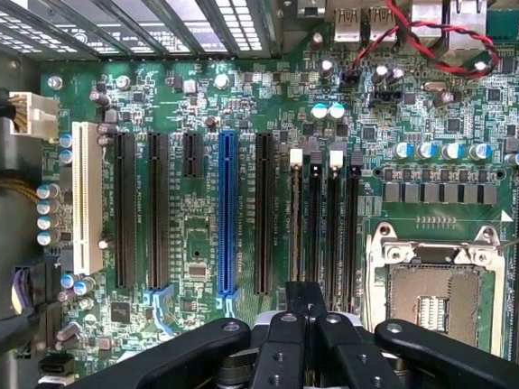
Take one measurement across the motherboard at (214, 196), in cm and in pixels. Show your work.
Physical size: about 27.3 cm
Edge pixels: (38, 205), (518, 183)
Size in pixels = sqrt((518 - 38)^2 + (205 - 183)^2) = 481 px
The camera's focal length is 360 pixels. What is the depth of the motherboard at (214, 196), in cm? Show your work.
Distance = focal length * physical size / size in pixels = 360 * 27.3 / 481 = 20.4 cm
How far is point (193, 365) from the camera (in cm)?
9.0
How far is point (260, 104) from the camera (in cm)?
20.3
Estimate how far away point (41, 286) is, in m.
0.199
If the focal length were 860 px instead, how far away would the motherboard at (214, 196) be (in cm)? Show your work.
Distance = focal length * physical size / size in pixels = 860 * 27.3 / 481 = 48.8 cm
